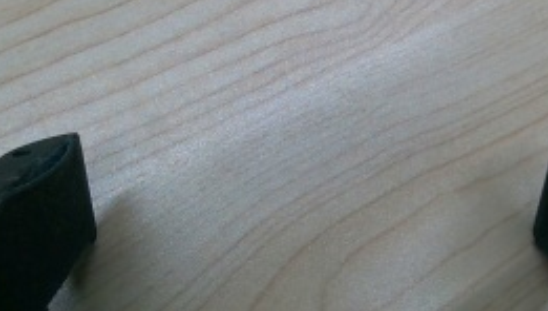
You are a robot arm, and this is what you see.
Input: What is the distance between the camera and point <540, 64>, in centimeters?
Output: Around 11.2 centimeters
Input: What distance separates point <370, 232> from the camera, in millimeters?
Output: Around 96 millimeters
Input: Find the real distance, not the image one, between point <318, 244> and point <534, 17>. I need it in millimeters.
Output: Around 84 millimeters
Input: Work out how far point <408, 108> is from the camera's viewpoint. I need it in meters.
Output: Around 0.107 meters
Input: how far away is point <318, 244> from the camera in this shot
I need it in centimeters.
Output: Around 9.5 centimeters
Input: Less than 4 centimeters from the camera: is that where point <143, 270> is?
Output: Nope
